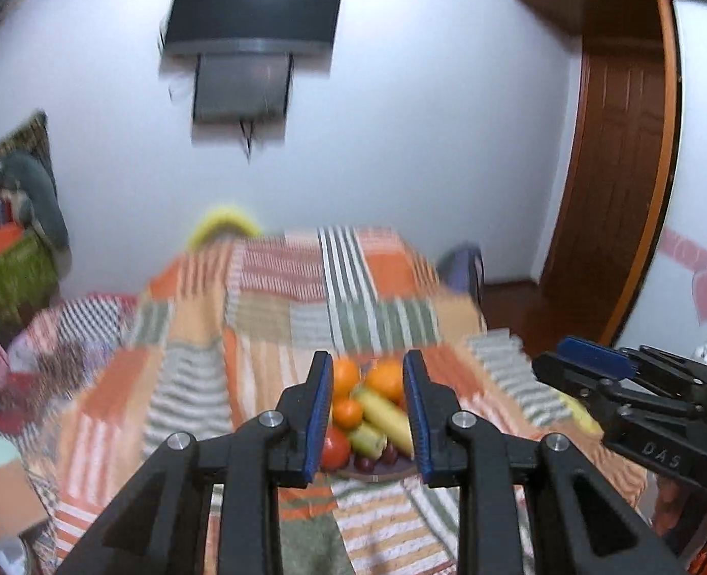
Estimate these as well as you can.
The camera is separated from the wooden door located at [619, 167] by 129.3 cm.
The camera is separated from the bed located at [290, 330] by 53.7 cm.
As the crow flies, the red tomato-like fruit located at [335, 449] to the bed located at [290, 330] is 27.5 cm.
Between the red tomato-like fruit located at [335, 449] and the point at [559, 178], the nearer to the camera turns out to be the red tomato-like fruit located at [335, 449].
